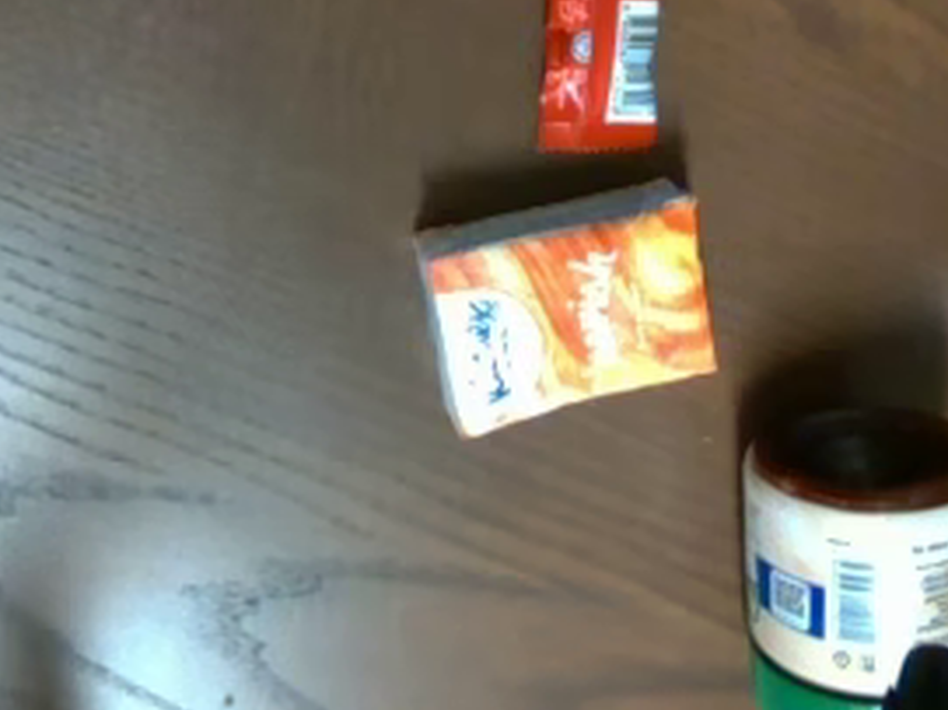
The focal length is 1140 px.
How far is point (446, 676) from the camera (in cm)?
35.7
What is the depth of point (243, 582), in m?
0.337
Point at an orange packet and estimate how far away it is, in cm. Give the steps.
Position in the image: (564, 288)
Edges: (439, 336), (702, 280)
Size in the image = √((702 − 439)² + (336 − 280)²) = 269 px
True size ≈ 7.1 cm
Distance = focal length × true size / size in the image = 1140 × 7.1 / 269 = 30.1 cm
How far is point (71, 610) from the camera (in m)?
0.330
